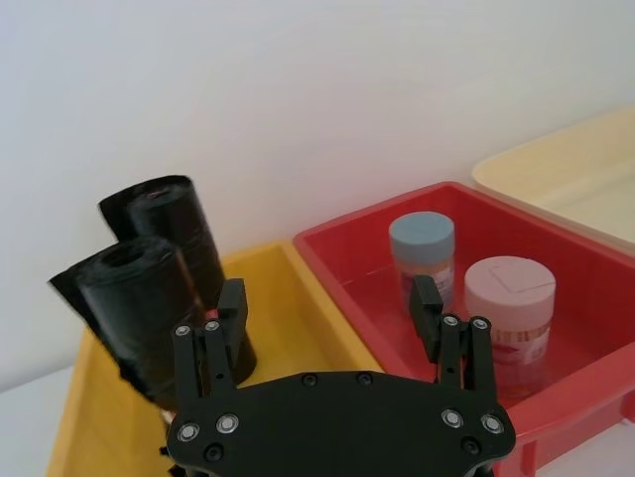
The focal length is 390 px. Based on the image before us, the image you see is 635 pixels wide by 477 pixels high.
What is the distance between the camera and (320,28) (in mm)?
338

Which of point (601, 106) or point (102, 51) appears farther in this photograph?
point (601, 106)

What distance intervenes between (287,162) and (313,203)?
0.168 feet

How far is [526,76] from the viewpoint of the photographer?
44.9cm

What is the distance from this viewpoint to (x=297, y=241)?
1.153ft

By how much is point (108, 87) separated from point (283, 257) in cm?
18.9

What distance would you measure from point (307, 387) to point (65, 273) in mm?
150

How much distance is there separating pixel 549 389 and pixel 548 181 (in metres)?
0.369

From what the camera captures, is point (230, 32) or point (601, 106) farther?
point (601, 106)

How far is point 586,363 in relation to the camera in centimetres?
26.1

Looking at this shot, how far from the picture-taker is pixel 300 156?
37.2cm

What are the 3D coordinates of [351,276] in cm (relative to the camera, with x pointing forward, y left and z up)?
(38.1, -3.4, -3.6)

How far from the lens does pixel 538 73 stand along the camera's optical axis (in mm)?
454

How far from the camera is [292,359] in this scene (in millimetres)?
322

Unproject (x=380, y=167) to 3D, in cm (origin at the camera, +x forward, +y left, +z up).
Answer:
(41.7, -6.8, 7.7)

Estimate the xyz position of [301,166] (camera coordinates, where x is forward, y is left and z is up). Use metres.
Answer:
(0.377, 0.015, 0.071)

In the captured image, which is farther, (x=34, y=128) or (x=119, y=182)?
(x=119, y=182)

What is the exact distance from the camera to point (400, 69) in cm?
38.5

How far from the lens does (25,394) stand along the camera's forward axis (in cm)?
35.2

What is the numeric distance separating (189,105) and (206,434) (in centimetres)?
27.5

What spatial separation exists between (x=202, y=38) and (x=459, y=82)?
0.888 feet

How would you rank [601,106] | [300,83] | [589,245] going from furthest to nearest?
[601,106] → [300,83] → [589,245]

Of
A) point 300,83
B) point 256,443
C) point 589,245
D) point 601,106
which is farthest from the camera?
point 601,106
